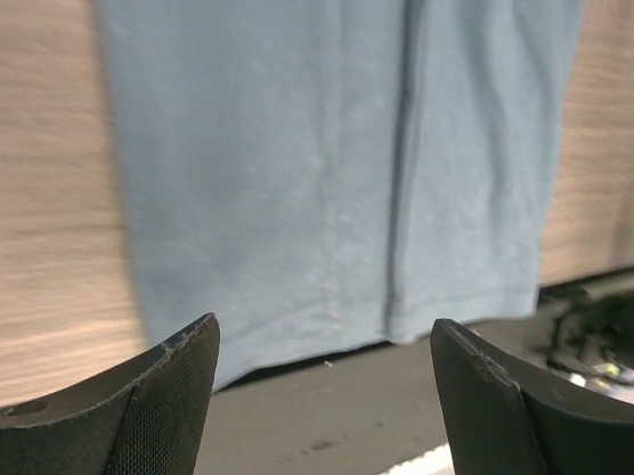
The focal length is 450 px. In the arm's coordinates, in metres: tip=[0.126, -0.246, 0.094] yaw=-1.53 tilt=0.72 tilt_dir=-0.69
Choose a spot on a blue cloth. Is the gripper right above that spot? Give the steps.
Blue cloth: pixel (339, 164)
Where the gripper would land: (245, 263)
Error right in the image ≈ 0.050 m
Error up in the image ≈ 0.043 m
Image right, in the arm's axes = (cos(yaw), sin(yaw)) = (cos(-1.53), sin(-1.53)) = (0.041, -0.999)
Image up, in the arm's axes = (-sin(yaw), cos(yaw)) = (0.999, 0.041)
Move = error right × image right + error up × image up = 0.050 × (0.041, -0.999) + 0.043 × (0.999, 0.041) = (0.045, -0.048) m
Goal = tip + move = (0.126, -0.246) + (0.045, -0.048) = (0.171, -0.294) m
Distance to move = √(0.045² + (-0.048)²) = 0.066 m
Lined up (within 0.02 m)? 0.066 ≥ 0.02, so no
